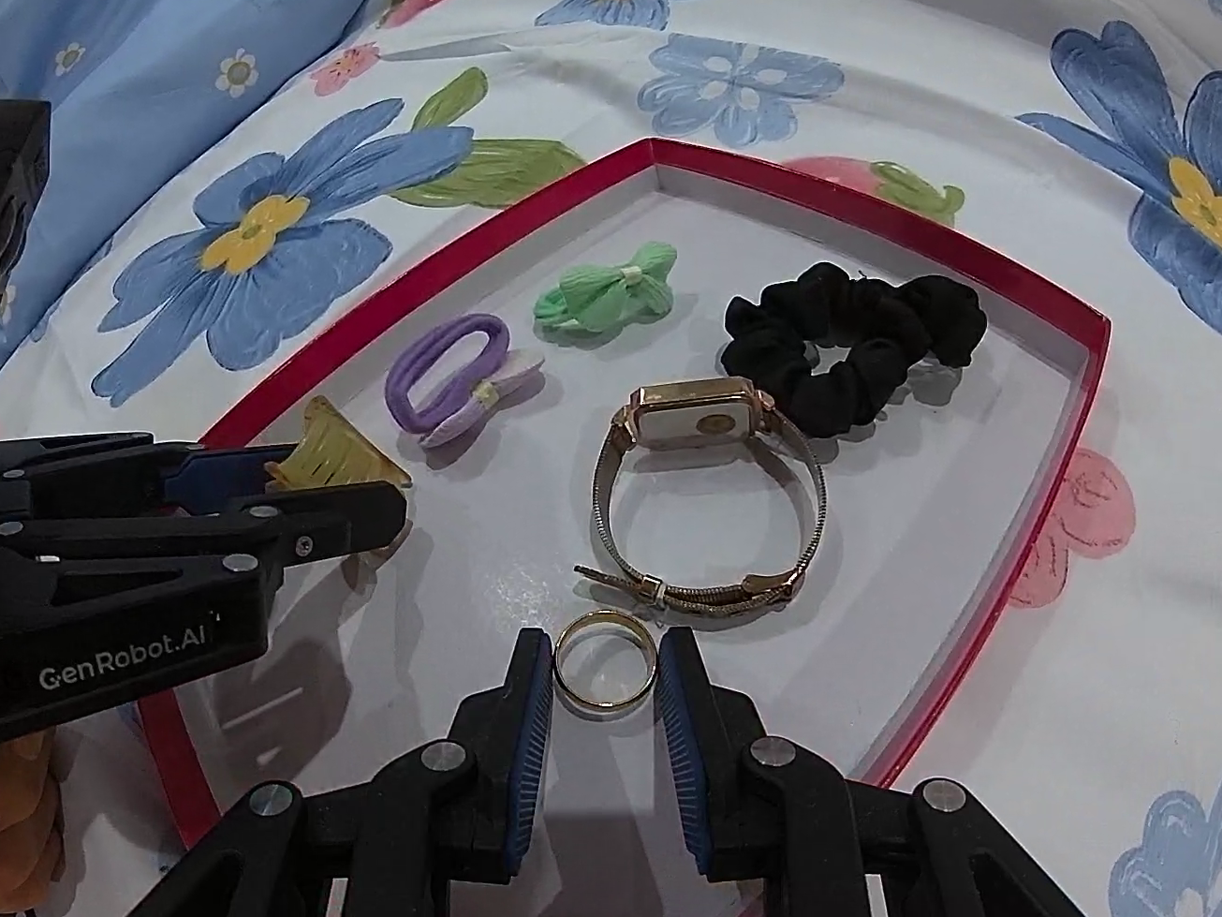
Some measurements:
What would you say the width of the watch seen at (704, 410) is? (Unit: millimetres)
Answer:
61 millimetres
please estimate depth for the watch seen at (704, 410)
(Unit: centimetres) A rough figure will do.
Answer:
14 centimetres
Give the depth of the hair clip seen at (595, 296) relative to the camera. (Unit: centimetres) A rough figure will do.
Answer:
18 centimetres
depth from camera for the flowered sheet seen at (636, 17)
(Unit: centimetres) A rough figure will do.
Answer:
29 centimetres
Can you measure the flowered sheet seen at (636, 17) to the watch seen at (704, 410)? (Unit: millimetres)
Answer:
341 millimetres
